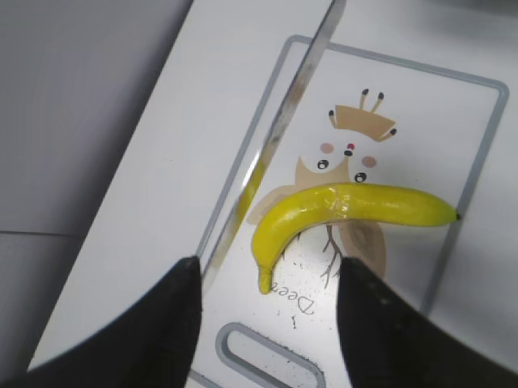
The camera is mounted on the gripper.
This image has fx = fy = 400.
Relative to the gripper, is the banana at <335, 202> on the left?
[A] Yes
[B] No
B
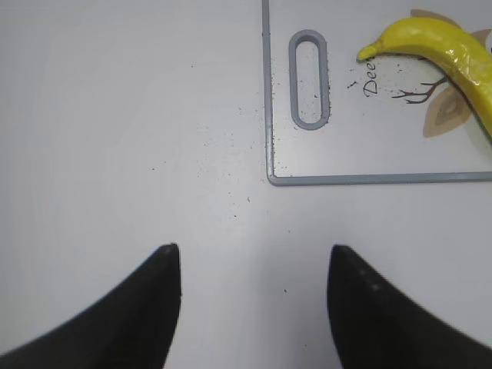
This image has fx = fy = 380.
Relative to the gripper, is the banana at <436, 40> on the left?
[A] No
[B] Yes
A
